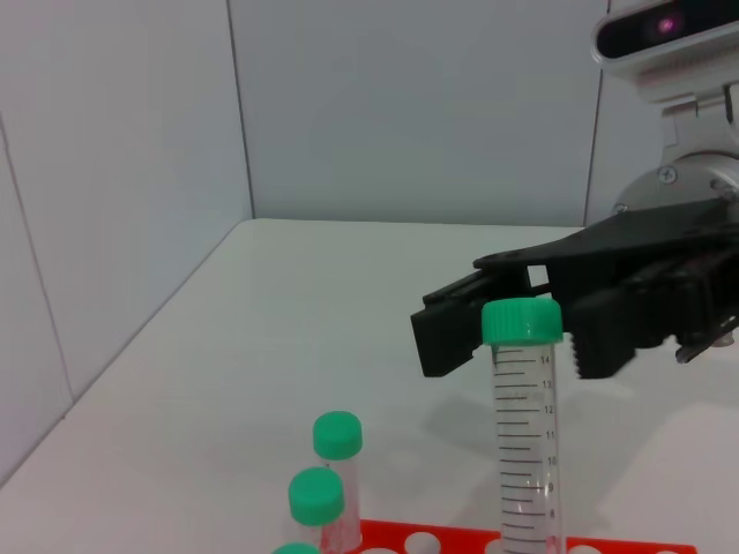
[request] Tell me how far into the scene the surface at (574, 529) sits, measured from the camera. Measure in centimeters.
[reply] Roughly 39.2 centimeters.
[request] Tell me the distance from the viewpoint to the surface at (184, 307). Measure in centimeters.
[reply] Roughly 62.3 centimeters.
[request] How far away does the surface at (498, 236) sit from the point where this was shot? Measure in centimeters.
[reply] Roughly 74.5 centimeters.
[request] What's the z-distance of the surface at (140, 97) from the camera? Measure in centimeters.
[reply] Roughly 55.8 centimeters.
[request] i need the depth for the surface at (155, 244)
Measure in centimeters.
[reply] Roughly 60.0 centimeters.
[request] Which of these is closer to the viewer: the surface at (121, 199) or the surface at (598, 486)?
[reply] The surface at (598, 486).
